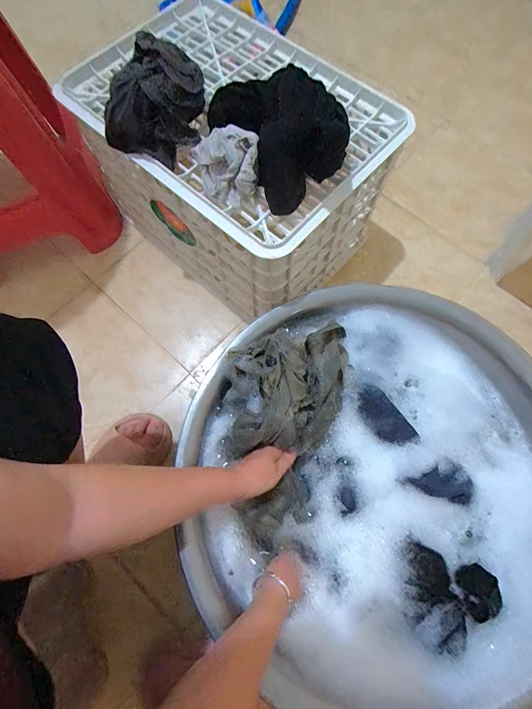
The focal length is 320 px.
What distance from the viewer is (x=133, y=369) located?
665 millimetres

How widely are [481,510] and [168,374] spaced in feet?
1.859

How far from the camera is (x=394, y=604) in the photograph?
0.412m

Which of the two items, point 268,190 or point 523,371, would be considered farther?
point 523,371

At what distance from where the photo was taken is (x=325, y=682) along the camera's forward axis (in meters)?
0.378

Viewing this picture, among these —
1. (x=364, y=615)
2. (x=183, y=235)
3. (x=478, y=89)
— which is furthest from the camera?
(x=478, y=89)

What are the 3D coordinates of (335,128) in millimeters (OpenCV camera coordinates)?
(91, -298, 427)

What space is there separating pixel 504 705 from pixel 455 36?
1.432m

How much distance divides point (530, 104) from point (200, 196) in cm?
101.6

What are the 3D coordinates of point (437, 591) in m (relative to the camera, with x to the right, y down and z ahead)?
(0.226, 0.313, 0.428)

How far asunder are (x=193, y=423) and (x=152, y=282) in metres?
0.389

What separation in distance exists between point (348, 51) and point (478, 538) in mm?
1134

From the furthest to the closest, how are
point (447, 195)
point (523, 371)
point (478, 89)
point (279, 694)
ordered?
point (478, 89), point (447, 195), point (523, 371), point (279, 694)

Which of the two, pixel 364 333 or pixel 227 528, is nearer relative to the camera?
pixel 227 528

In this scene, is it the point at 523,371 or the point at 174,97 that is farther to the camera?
the point at 523,371

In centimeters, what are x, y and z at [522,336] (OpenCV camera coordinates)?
(51.9, -3.7, 65.5)

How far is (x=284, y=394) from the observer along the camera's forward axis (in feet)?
1.407

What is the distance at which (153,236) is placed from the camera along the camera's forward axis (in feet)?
2.429

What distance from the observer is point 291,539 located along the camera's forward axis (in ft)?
1.486

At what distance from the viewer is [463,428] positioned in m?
0.503

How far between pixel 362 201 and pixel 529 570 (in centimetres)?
59.6

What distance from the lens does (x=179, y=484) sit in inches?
13.87

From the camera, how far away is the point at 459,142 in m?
0.826
